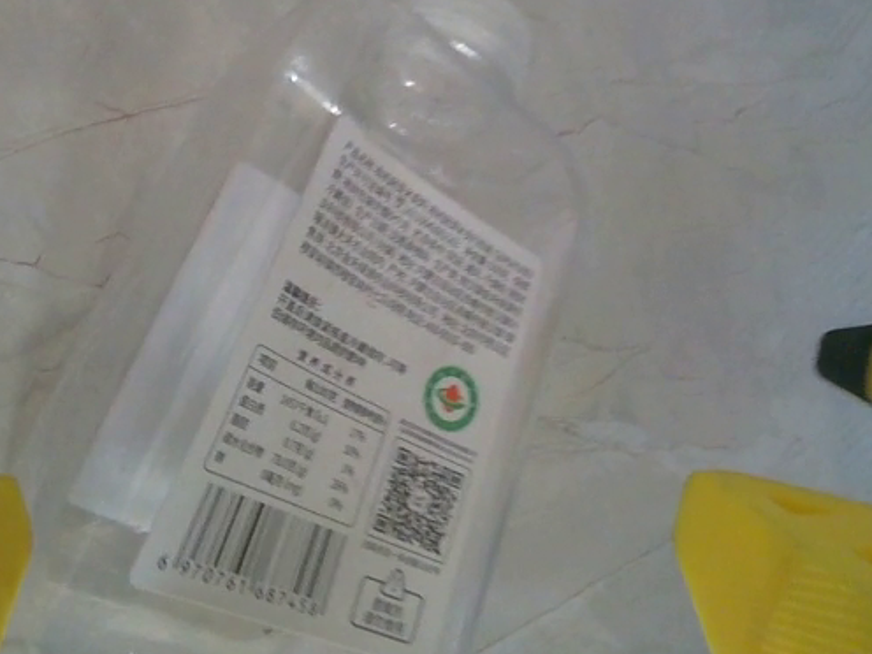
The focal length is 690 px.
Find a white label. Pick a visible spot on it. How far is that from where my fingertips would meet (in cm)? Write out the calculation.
Where the fingertips would meet: at (350, 511), depth ≈ 9.3 cm
White label: at (317, 515), depth ≈ 11.9 cm
Ahead = object depth - fingertip depth = 11.9 - 9.3 = 2.6 cm
Right of the fingertips ≈ -0.6 cm
Down from the fingertips ≈ 1.1 cm
Straight-line distance = √(ahead² + right² + down²) = √(2.6² + (-0.6)² + 1.1²) = 2.9 cm
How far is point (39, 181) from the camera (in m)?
0.148
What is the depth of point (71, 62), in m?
0.153
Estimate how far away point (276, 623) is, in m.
0.113
